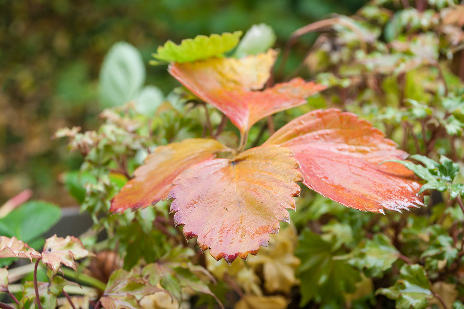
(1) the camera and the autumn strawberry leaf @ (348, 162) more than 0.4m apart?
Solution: no
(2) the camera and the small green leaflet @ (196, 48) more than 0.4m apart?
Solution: no
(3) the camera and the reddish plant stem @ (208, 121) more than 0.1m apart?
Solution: yes
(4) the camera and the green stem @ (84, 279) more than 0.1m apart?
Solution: yes
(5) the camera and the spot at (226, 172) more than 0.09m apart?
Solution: yes
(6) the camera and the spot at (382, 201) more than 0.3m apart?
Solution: no
